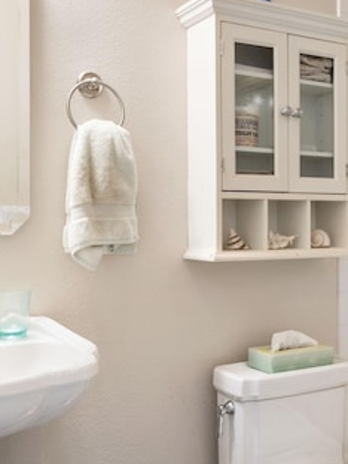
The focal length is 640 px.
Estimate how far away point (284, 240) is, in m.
1.925
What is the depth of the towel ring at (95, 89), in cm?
172.9
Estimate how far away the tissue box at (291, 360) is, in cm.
189.2
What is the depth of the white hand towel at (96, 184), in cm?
160.6
